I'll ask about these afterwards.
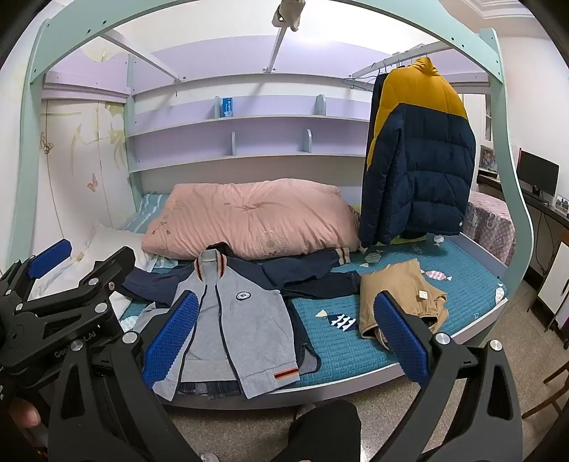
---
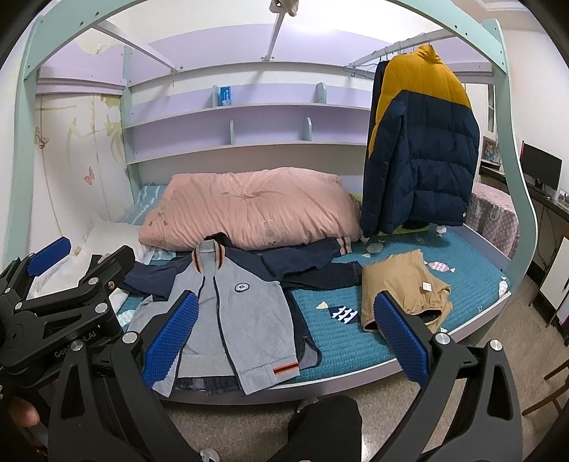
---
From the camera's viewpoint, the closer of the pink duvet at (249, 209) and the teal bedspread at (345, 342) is the teal bedspread.
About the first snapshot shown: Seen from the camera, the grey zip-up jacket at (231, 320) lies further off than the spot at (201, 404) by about 181 mm.
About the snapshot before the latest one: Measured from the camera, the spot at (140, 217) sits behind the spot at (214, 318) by 520 mm.
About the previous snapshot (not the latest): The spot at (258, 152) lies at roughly 1333 mm from the camera.
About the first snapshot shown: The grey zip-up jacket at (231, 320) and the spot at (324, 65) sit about 1545 mm from each other.
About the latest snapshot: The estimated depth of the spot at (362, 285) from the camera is 663 mm.
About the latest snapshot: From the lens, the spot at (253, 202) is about 910 mm away.
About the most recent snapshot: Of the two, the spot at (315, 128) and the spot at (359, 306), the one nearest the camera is the spot at (359, 306).
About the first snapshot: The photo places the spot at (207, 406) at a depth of 452 mm.
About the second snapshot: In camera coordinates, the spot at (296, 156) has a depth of 1354 mm.
